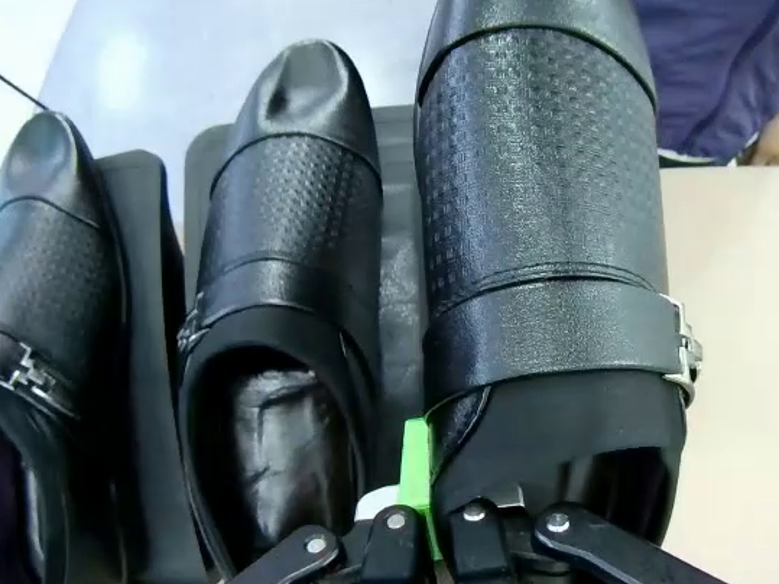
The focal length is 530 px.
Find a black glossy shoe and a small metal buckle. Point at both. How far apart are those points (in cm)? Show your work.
Black glossy shoe: at (554, 340), depth ≈ 10.4 cm
Small metal buckle: at (688, 350), depth ≈ 11.4 cm
Gap in the image plane ≈ 3.6 cm
Depth gap = 11.4 − 10.4 = 1.0 cm
Straight-line distance = √(gap in the image plane² + depth gap²) = √(3.6² + 1.0²) = 3.7 cm
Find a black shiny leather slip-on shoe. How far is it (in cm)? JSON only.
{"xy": [281, 336], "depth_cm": 16.7}
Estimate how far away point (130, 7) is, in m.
1.696
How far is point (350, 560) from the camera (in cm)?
9.5
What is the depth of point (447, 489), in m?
0.105
